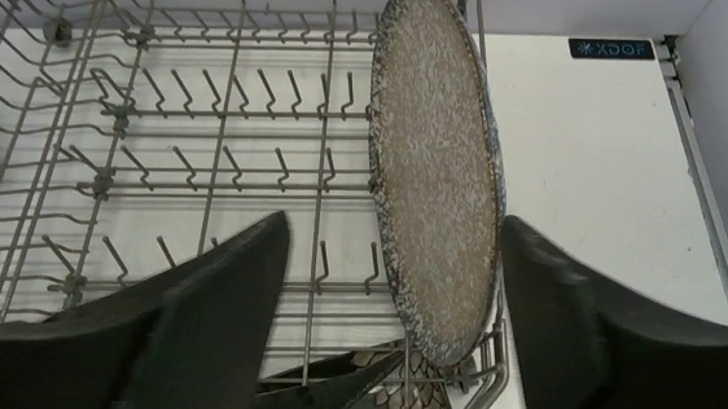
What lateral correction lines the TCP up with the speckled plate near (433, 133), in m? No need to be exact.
0.02 right
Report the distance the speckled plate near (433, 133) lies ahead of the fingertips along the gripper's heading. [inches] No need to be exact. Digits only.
7
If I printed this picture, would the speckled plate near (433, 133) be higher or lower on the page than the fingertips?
higher
